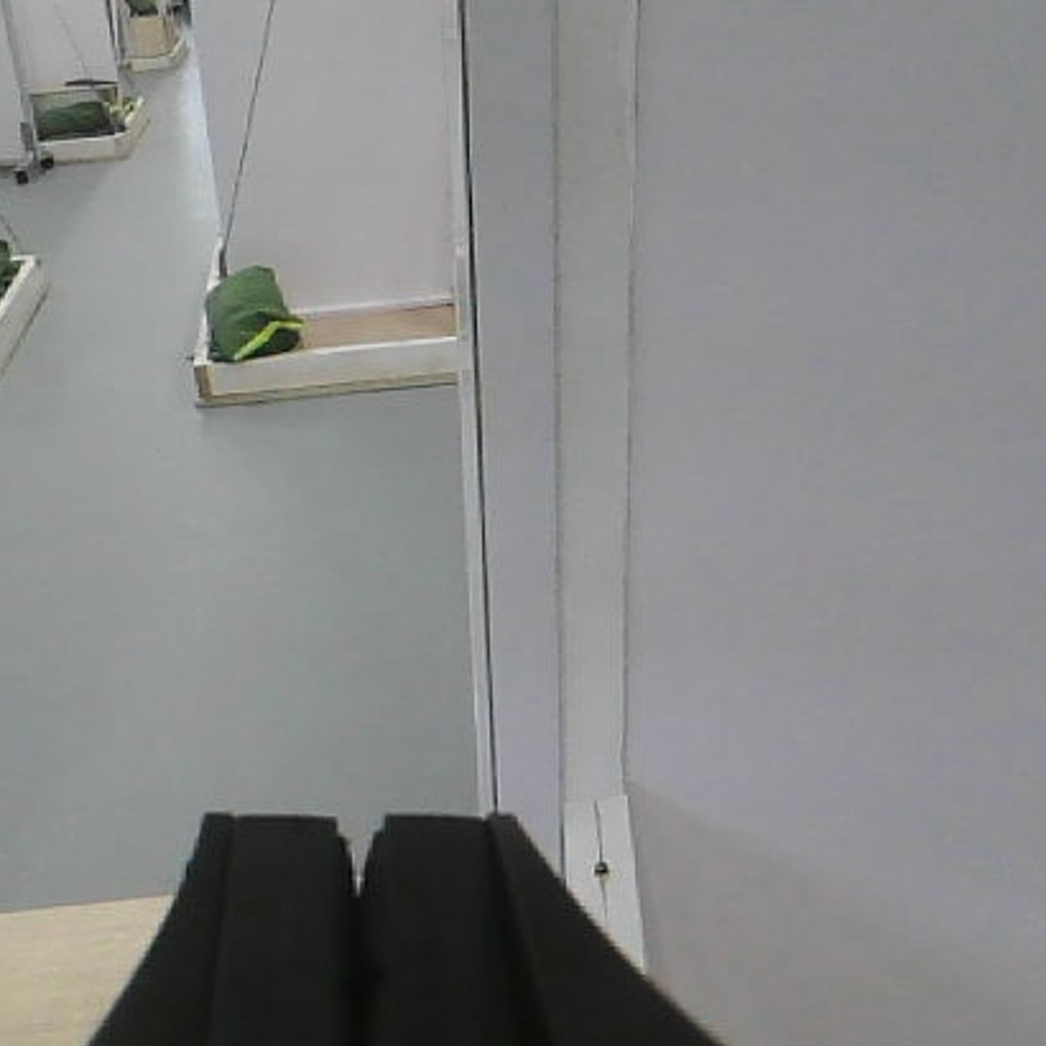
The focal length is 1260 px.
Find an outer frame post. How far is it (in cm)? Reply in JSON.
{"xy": [514, 412], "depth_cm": 50.6}
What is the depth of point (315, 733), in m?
1.751
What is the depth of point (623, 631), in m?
0.576
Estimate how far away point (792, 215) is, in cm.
49.2
